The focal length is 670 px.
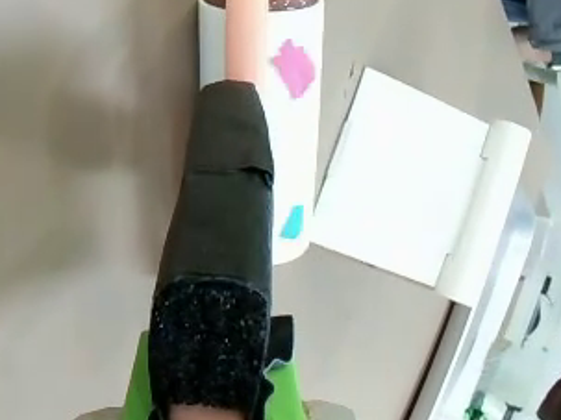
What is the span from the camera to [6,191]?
191mm

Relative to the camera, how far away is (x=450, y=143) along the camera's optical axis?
39.2 centimetres

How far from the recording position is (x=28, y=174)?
19.6 cm

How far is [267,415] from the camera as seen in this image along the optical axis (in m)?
0.114

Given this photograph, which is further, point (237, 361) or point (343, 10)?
point (343, 10)

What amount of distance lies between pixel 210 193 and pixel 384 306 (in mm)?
439

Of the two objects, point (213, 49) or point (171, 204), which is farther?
point (171, 204)

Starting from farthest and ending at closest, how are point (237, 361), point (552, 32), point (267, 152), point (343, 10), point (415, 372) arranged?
point (415, 372), point (552, 32), point (343, 10), point (267, 152), point (237, 361)

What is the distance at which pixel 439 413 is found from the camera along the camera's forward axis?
0.972 m

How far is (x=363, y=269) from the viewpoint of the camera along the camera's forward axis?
472 mm

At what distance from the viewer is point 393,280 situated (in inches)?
21.32

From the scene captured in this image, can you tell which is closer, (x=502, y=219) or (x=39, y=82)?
(x=39, y=82)

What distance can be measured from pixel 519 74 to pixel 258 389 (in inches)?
28.83

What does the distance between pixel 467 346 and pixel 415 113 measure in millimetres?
649

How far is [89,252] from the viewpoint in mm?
230

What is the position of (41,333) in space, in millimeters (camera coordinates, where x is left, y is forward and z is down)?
(82, 222, 44)

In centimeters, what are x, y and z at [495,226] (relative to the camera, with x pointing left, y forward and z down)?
(-12.8, 38.8, 1.1)

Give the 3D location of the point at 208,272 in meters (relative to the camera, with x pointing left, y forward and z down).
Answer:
(0.011, 0.103, 0.010)

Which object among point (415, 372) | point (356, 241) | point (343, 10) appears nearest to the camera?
point (343, 10)

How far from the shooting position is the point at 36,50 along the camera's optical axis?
0.183 m

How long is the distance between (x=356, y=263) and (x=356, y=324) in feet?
0.214

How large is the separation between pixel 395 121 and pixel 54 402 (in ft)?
0.793

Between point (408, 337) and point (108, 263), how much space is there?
454 millimetres
